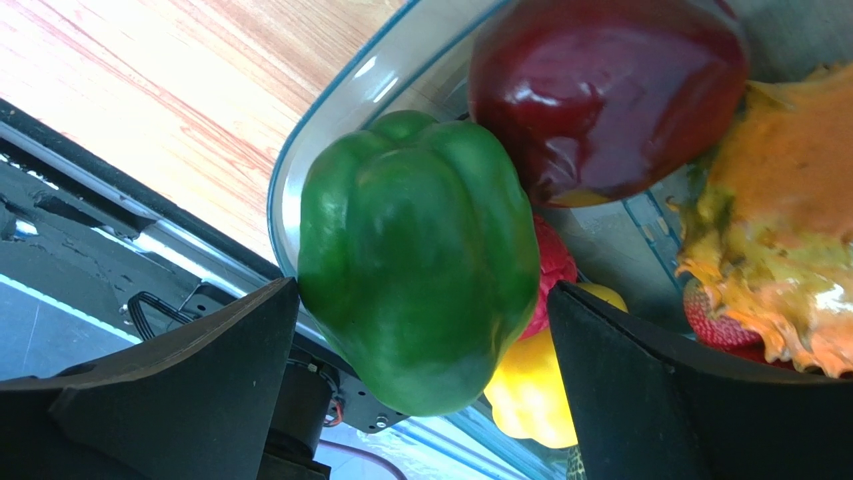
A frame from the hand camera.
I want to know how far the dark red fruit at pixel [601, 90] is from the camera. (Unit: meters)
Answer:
0.117 meters.
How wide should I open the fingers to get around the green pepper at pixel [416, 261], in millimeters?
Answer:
76 millimeters.
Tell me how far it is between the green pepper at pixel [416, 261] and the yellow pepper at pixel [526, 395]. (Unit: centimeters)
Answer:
11.7 centimeters.
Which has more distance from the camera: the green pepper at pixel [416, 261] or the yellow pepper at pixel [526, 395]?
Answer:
The yellow pepper.
